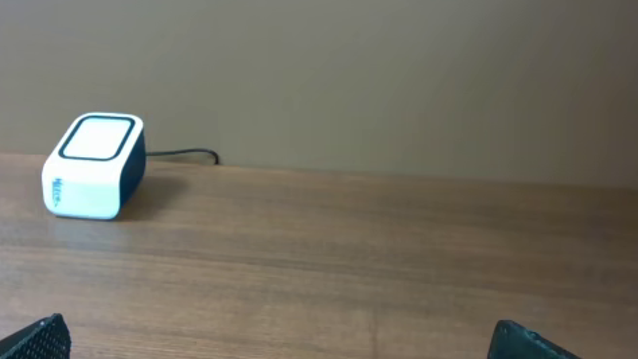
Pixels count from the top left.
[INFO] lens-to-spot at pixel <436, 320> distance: 0.380 metres
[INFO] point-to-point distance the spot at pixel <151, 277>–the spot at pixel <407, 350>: 0.232 metres
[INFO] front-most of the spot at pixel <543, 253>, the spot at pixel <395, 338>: the spot at pixel <395, 338>
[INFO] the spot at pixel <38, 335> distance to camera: 0.078 metres
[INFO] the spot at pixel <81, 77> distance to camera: 0.579 metres
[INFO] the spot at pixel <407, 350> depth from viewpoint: 0.346 metres
